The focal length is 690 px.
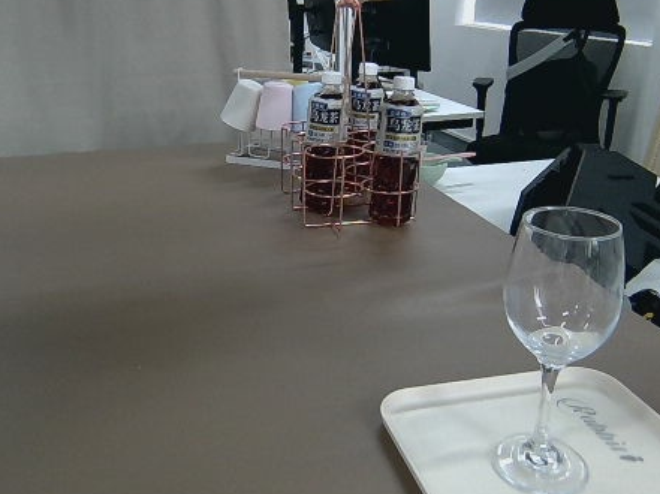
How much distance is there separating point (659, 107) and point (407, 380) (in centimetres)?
261.9

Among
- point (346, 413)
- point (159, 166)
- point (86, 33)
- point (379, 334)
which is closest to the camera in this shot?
point (346, 413)

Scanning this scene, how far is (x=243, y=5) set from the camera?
6.617ft

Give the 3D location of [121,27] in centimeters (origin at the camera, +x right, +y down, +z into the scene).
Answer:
(-60.2, -63.5, 194.4)

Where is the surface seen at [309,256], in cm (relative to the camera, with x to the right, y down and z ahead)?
(-2.8, 1.3, 92.7)

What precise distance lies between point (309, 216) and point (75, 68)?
3.964 feet

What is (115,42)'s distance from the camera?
6.406 feet

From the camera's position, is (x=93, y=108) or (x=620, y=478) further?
(x=93, y=108)

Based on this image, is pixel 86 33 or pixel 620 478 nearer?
pixel 620 478

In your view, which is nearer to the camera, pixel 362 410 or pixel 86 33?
pixel 362 410

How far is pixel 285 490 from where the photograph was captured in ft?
1.690

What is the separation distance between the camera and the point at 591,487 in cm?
52.7

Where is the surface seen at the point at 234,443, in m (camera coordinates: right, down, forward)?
(-0.078, 0.158, 0.562)

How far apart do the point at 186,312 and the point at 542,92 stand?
9.504 ft

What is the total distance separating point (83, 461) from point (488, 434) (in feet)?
1.066

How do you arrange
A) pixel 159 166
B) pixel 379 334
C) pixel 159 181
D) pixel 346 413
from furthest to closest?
pixel 159 166 → pixel 159 181 → pixel 379 334 → pixel 346 413

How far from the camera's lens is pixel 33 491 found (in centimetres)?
50.4

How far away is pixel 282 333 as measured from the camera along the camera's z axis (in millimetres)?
734

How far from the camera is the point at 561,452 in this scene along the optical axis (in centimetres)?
55.6

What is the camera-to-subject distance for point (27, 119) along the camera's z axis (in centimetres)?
194.6

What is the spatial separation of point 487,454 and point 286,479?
159mm

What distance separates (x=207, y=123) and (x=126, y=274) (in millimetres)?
1311

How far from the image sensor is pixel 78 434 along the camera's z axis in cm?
56.8
